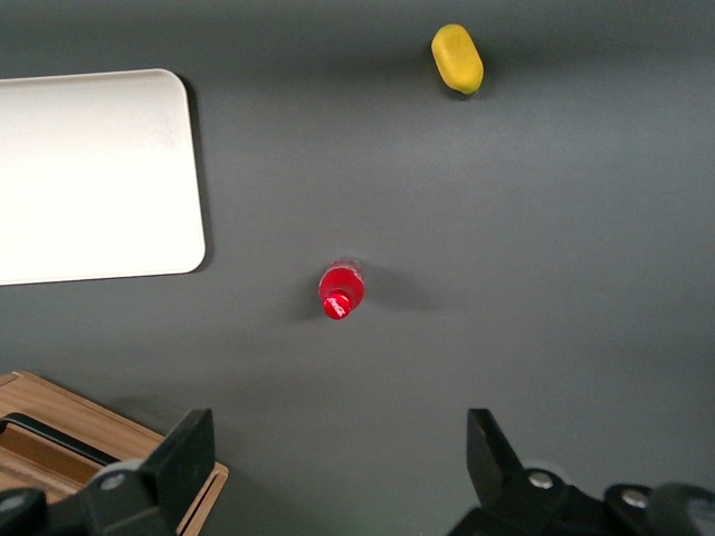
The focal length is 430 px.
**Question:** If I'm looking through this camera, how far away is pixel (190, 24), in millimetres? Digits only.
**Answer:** 560

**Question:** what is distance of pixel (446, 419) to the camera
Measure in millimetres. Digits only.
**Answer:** 643

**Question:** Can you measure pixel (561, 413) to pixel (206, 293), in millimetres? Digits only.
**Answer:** 554

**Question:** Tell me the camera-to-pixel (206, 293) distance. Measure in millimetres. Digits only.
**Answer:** 610

